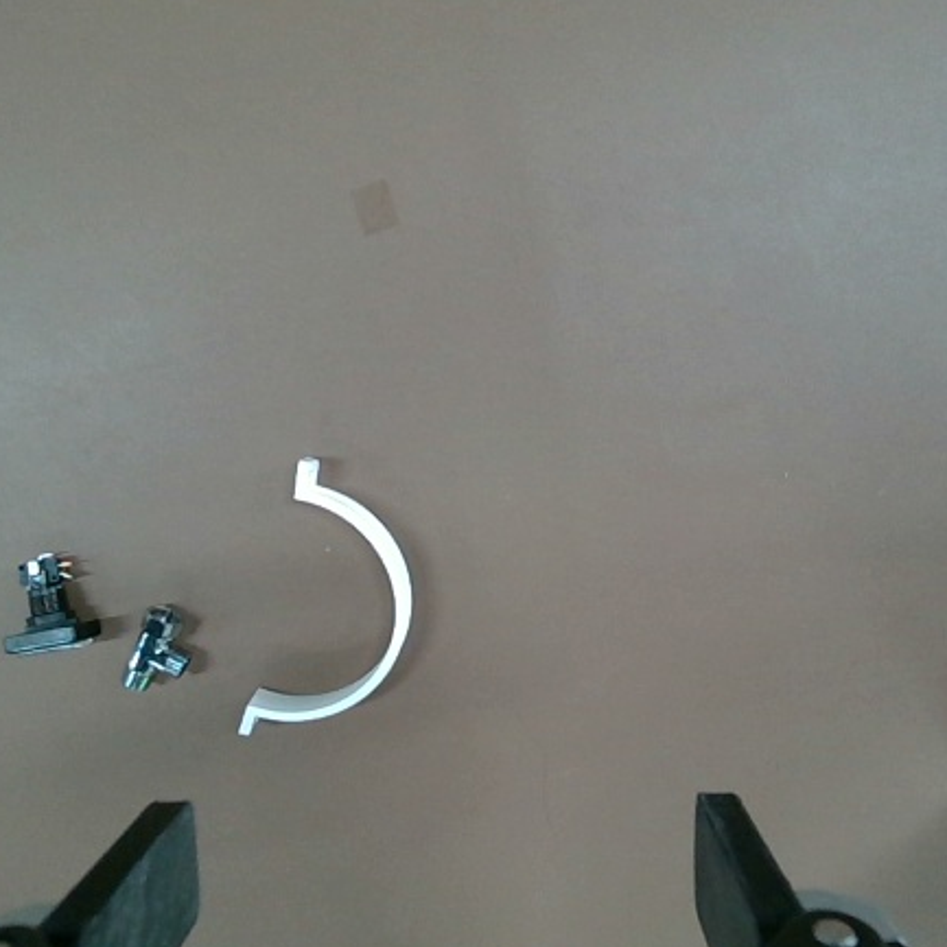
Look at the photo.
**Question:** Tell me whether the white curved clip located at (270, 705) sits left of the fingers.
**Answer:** yes

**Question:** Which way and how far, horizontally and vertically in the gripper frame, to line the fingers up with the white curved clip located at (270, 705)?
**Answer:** left by 14.9 cm and down by 11.5 cm

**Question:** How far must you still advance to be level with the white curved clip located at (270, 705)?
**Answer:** 40.1 cm

